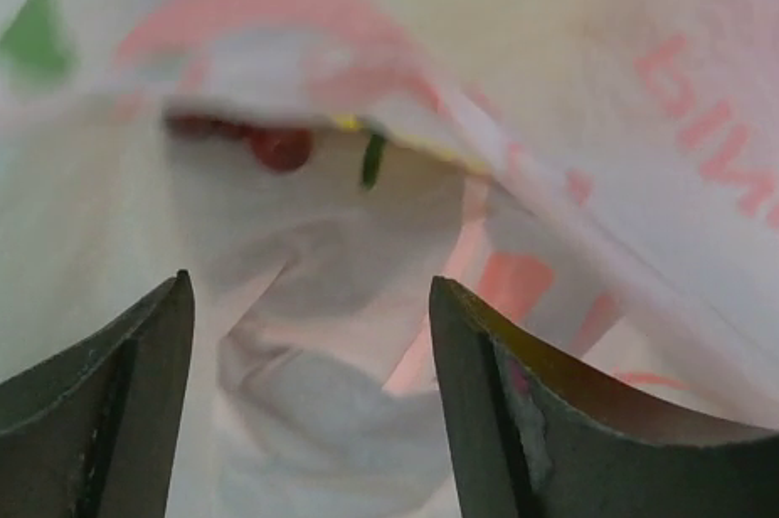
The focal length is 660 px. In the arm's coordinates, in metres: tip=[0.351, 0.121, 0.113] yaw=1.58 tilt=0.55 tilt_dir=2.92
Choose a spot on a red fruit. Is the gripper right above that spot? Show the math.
Red fruit: pixel (283, 150)
Going straight down, the gripper lands at: (277, 179)
Offset right in the image ≈ 0.002 m
Offset up in the image ≈ 0.011 m
Image right, in the arm's axes = (cos(yaw), sin(yaw)) = (cos(1.58), sin(1.58)) = (-0.009, 1.000)
Image up, in the arm's axes = (-sin(yaw), cos(yaw)) = (-1.000, -0.009)
Move = offset right * image right + offset up * image up = 0.002 * (-0.009, 1.000) + 0.011 * (-1.000, -0.009) = (-0.011, 0.002) m
Target = tip + move = (0.351, 0.121) + (-0.011, 0.002) = (0.340, 0.123) m
Distance to move = sqrt((-0.011)^2 + 0.002^2) = 0.011 m
Lined up (within 0.02 m)? 0.011 < 0.02, so yes
